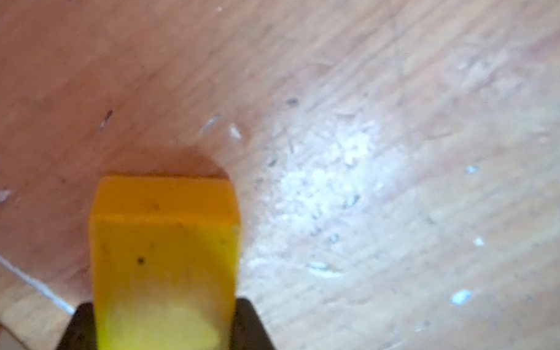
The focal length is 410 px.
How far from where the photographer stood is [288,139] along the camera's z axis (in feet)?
0.296

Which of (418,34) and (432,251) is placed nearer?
(418,34)

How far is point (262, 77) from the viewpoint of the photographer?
0.082m

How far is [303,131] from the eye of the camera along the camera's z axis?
0.295ft

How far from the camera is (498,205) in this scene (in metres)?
0.110

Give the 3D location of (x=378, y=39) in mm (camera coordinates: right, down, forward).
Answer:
(18, -25, 84)

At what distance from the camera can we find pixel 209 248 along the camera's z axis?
8.2 centimetres

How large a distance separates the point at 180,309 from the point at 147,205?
22 millimetres

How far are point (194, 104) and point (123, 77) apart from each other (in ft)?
0.051

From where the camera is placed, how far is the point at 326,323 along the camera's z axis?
12.0 centimetres

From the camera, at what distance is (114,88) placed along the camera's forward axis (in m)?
0.076

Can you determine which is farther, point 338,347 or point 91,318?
point 338,347

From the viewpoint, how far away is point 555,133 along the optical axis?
0.103 meters

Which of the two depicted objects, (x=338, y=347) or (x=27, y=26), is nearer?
(x=27, y=26)

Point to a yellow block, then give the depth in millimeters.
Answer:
[166,307], 87 millimeters

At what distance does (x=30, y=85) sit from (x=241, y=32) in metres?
0.043

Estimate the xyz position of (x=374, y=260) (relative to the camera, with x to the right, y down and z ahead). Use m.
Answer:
(0.020, 0.018, 0.112)
